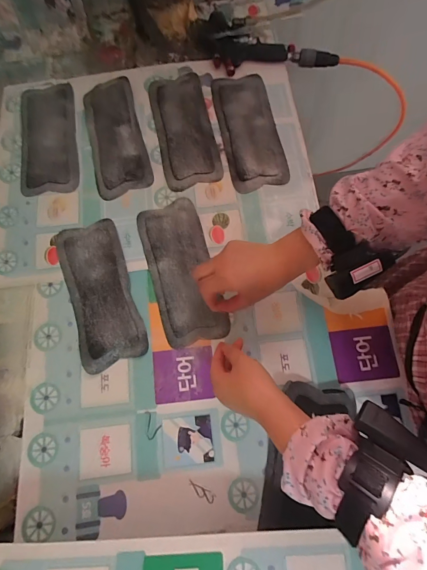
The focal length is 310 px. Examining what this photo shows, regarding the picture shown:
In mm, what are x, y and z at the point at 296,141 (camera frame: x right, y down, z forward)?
(143, -246, 518)

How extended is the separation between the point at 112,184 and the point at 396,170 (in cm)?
40.4

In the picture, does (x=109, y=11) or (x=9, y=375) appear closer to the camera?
(x=9, y=375)

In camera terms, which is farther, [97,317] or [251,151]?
[251,151]

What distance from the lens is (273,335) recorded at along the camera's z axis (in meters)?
0.454

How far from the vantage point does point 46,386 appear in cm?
43.5

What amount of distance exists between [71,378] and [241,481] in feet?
0.892

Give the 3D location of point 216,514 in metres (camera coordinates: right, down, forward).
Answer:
(0.004, 0.295, 0.406)

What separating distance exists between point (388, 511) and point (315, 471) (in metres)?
0.054

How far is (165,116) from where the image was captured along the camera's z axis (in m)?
0.527

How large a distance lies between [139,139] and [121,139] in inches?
1.19

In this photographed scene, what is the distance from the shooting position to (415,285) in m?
0.413

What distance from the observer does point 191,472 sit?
0.419 metres

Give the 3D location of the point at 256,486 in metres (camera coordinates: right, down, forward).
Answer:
(0.057, 0.266, 0.415)

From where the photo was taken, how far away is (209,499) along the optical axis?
0.411 m

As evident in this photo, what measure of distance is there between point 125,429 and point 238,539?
7.44 inches

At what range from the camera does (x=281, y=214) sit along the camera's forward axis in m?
0.491

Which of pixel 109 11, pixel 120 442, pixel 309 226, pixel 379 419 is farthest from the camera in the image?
pixel 109 11

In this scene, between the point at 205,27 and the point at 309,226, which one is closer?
the point at 309,226

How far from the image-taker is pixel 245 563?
0.349 metres

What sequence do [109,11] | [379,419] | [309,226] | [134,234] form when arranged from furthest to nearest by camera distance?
1. [109,11]
2. [134,234]
3. [309,226]
4. [379,419]

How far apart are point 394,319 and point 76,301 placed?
46.4 cm

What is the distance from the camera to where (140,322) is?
45.3cm
